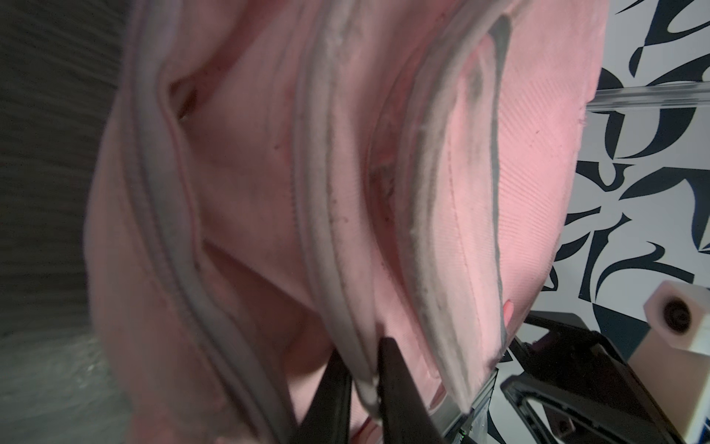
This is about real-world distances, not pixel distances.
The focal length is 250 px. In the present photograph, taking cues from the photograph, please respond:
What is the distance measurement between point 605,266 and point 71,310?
0.861m

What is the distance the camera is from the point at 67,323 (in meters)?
0.082

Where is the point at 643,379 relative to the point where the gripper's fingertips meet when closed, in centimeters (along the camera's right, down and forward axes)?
(19.4, 5.6, 7.7)

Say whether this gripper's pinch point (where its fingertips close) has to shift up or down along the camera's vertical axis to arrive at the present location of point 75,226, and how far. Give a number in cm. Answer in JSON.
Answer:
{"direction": "up", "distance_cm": 4.7}

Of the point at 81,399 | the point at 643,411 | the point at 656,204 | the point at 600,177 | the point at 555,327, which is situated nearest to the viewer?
the point at 81,399

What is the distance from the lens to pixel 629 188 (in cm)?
59.3

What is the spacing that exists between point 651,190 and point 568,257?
21.6 centimetres

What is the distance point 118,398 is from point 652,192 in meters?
0.901

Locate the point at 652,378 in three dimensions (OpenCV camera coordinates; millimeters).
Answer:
(195, 104, 167)

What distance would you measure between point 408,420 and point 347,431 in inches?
0.62

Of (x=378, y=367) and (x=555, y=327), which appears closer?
(x=378, y=367)

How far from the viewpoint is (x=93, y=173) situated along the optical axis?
7.9cm

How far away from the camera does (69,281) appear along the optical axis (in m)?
0.081

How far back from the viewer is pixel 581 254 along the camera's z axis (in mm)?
630

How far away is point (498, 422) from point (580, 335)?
720 mm

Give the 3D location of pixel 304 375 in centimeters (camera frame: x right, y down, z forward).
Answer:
(-2.0, 5.3, 8.7)

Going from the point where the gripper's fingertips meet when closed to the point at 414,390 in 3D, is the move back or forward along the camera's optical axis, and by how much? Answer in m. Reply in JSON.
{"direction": "back", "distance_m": 0.025}

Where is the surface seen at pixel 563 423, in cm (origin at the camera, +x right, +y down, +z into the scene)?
(13.1, 12.8, 16.2)

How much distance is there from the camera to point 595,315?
23.48 inches

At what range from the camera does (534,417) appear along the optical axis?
171 mm

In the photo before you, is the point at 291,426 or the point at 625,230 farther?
the point at 625,230

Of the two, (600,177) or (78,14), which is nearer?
(78,14)

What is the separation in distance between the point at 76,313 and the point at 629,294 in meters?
0.866

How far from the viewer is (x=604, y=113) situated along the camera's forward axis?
25.36 inches

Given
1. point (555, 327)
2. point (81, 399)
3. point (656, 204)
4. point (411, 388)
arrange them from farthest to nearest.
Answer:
point (656, 204) > point (555, 327) > point (81, 399) > point (411, 388)

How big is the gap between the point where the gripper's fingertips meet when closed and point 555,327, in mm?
202

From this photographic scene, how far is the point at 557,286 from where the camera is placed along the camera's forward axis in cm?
65.2
